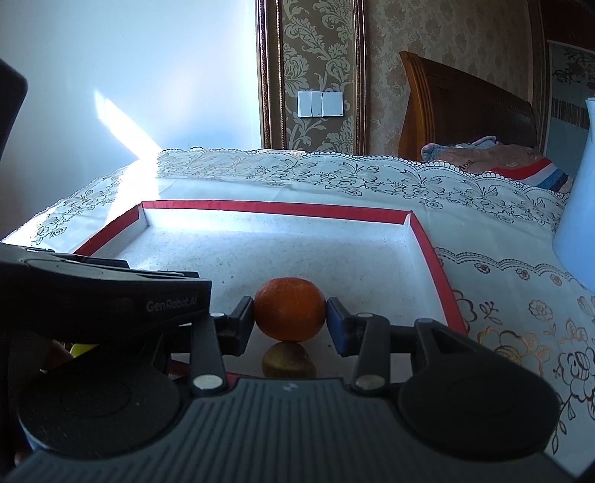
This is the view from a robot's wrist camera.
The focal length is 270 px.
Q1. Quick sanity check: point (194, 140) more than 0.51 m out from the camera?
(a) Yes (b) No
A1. a

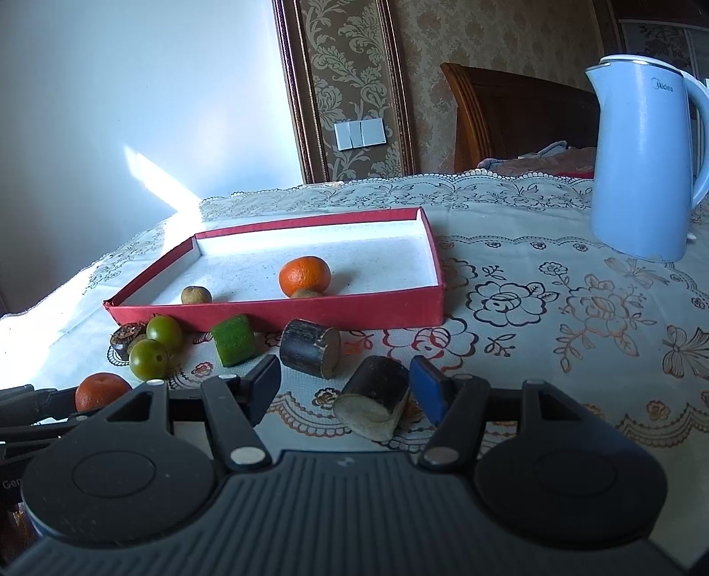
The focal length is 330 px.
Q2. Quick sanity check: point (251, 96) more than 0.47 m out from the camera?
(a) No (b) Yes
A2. b

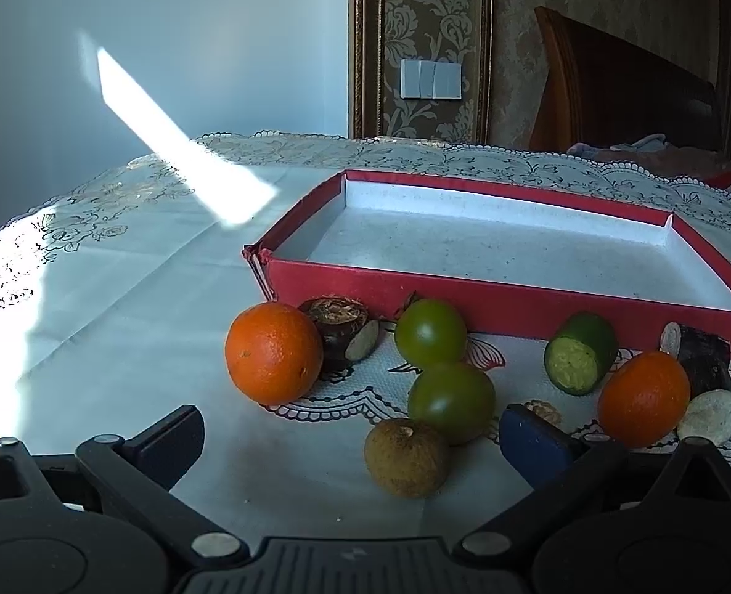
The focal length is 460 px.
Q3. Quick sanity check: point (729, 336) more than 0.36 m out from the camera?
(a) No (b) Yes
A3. a

